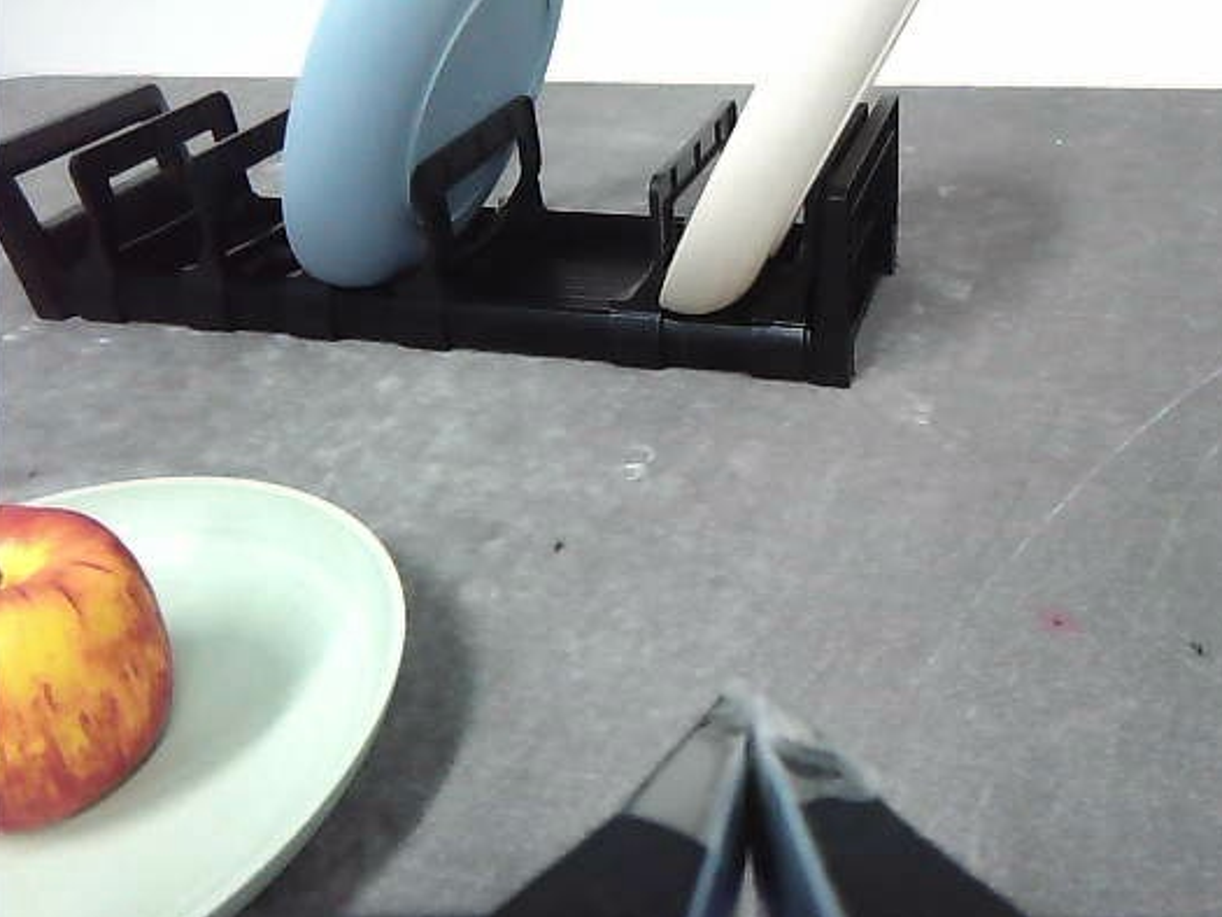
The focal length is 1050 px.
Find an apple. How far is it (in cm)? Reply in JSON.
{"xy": [66, 662], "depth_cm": 23.5}
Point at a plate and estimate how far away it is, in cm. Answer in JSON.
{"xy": [268, 662], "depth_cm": 30.8}
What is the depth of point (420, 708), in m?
0.292
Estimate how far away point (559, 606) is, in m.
0.321
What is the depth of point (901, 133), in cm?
63.9
